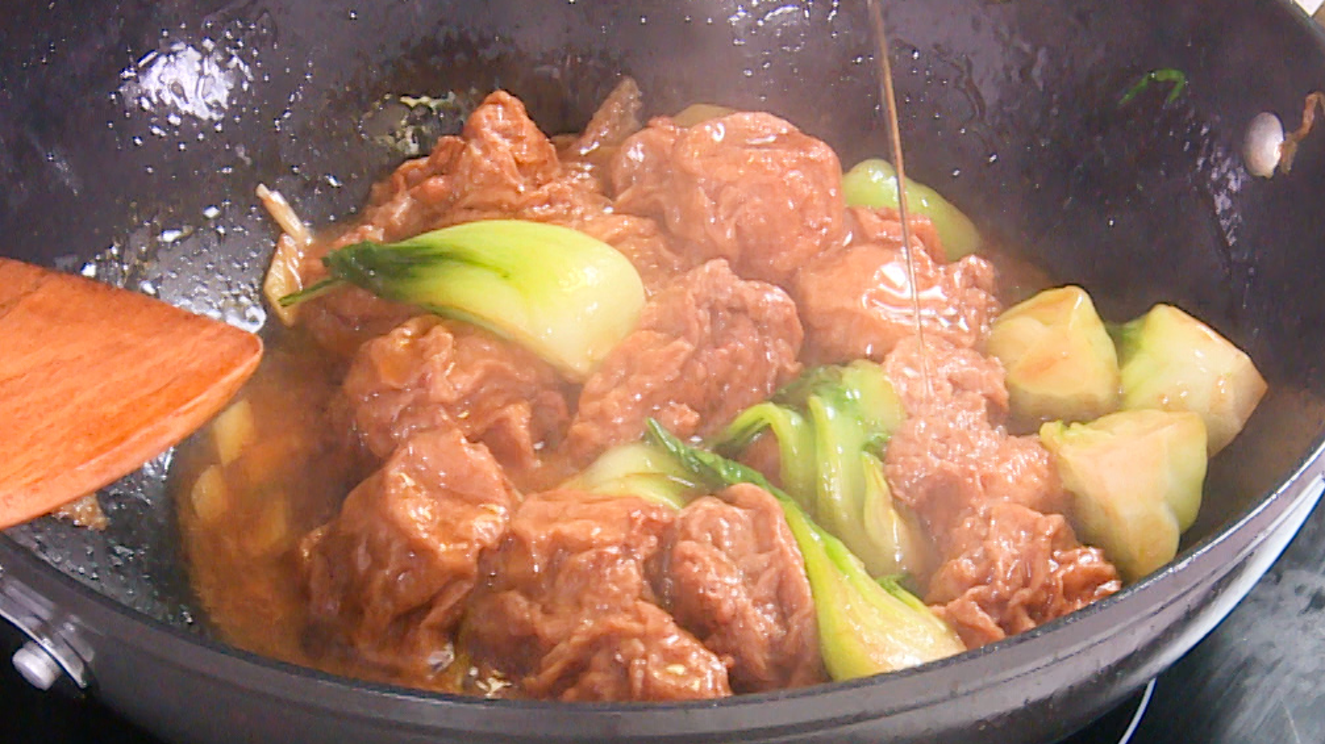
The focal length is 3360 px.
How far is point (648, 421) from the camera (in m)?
0.711
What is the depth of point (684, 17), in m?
0.788
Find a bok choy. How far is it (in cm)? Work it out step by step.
Position in the image: (507, 285)
Edge pixels: (325, 258), (642, 308)
Size in pixels = √((642 − 325)² + (308 − 258)²) = 321 px
Physical size ≈ 7.0 cm
Depth = focal length × physical size ÷ size in pixels = 3360 × 7.0 ÷ 321 = 73.3 cm
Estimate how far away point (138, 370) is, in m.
0.603
